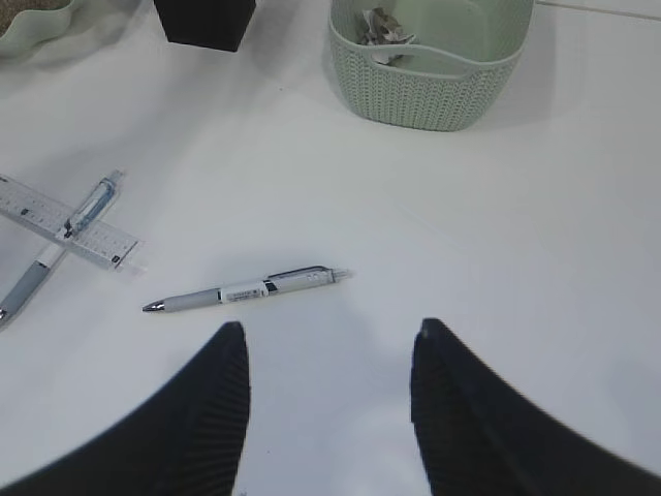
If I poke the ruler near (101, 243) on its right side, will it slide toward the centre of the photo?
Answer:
no
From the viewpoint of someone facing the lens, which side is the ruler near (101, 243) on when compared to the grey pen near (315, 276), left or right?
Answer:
right
